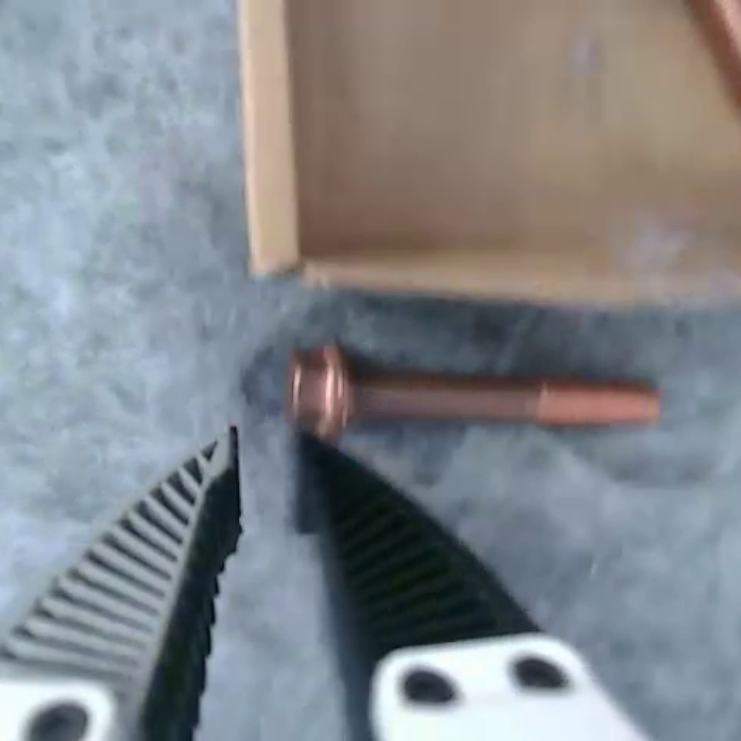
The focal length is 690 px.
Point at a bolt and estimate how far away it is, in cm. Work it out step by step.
Position in the image: (468, 405)
Edge pixels: (290, 393), (658, 393)
Size in pixels = 658 − 290 = 368 px
Physical size ≈ 6.9 cm
Distance = focal length × physical size / size in pixels = 690 × 6.9 / 368 = 12.9 cm
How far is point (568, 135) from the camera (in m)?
0.12
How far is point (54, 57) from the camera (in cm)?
11.5
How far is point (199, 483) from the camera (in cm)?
10.7
